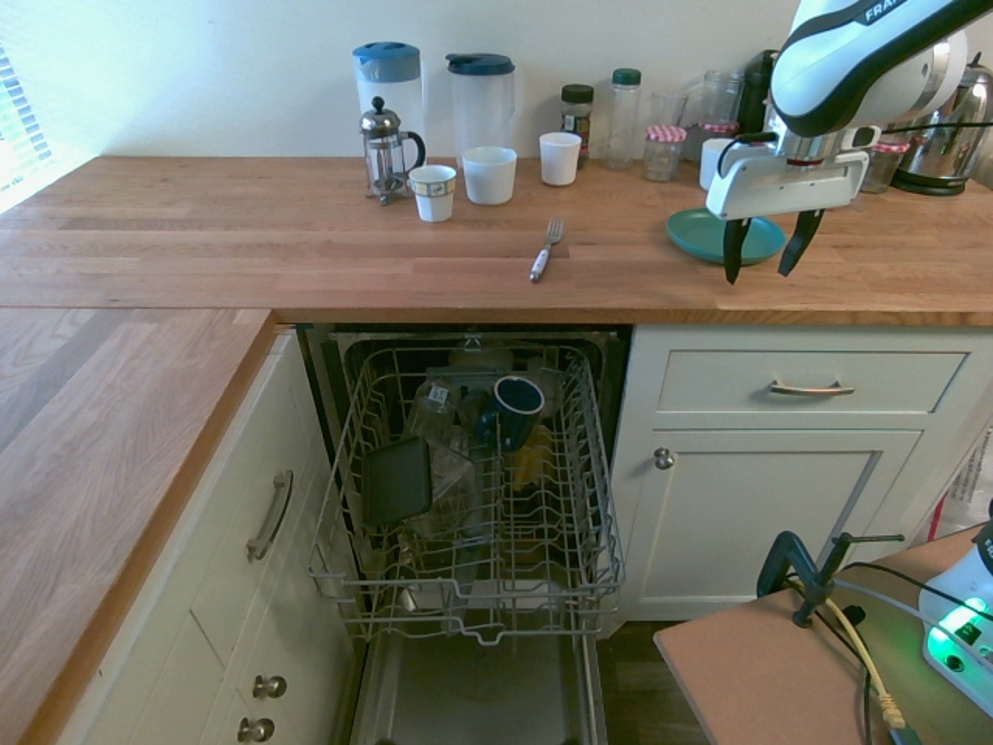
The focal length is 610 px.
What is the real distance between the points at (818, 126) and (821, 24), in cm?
8.4
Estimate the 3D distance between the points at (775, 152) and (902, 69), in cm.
17.0
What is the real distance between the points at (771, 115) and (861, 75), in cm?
18.4
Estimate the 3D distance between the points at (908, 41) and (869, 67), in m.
0.032
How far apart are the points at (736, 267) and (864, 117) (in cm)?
25.1
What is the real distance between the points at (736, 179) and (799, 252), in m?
0.173
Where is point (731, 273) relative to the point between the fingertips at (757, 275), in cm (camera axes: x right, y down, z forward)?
-4.5, 0.2, -2.5
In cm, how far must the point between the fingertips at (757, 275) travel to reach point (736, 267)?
5.4
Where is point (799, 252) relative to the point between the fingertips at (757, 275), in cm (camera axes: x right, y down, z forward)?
4.7, -2.8, -1.9
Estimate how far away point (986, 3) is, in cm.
43.6
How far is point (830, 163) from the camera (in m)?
0.723
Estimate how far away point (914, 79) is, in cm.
55.1
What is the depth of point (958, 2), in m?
0.445
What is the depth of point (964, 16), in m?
0.448
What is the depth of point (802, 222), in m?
0.785
